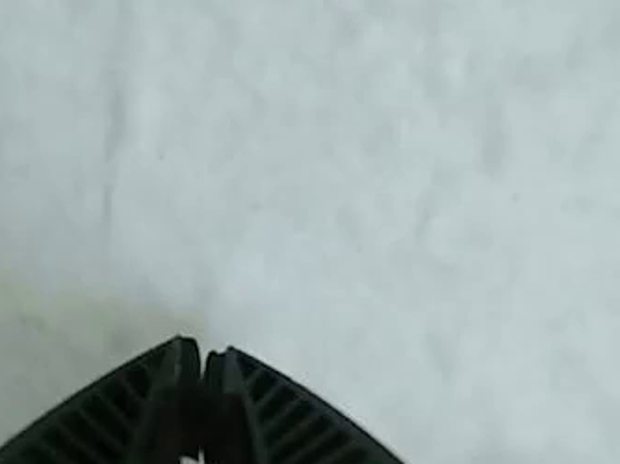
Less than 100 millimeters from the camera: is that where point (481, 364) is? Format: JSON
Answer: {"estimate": false}
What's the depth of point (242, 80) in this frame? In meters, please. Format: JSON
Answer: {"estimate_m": 0.167}
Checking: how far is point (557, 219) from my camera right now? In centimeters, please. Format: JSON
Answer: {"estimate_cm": 17.5}
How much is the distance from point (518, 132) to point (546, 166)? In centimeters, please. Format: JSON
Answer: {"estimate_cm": 0.9}
